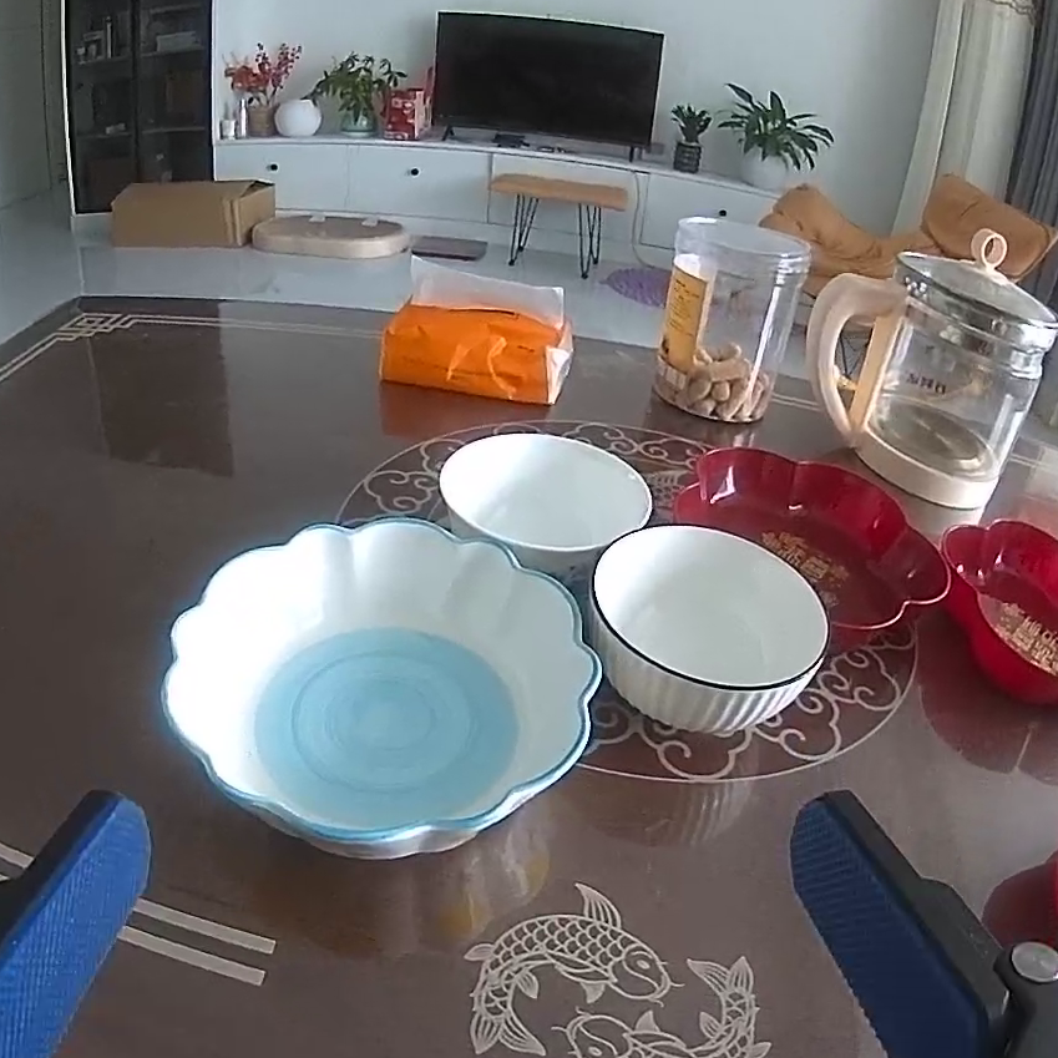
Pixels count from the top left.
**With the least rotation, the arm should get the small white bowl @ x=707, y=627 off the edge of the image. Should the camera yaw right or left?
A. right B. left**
B. left

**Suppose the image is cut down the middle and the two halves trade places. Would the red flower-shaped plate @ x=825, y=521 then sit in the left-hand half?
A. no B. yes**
B. yes

